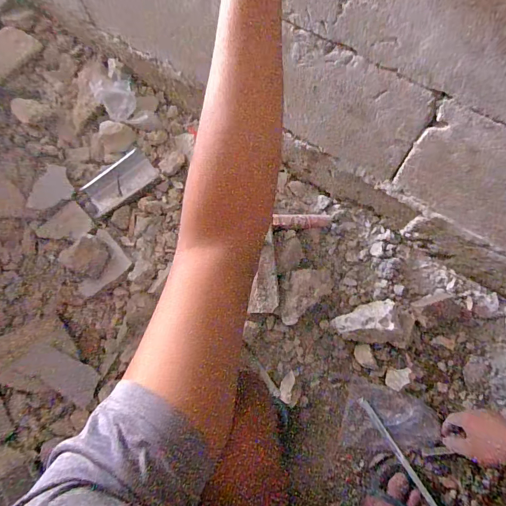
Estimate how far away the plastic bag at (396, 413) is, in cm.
61.7
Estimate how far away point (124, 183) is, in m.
0.721
